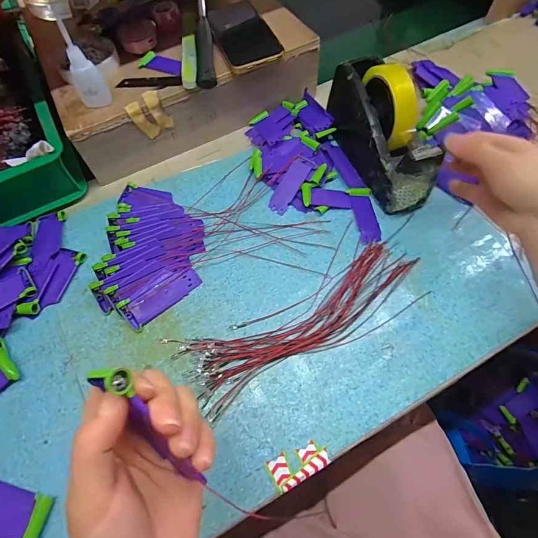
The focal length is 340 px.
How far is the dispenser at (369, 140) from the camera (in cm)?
42.0
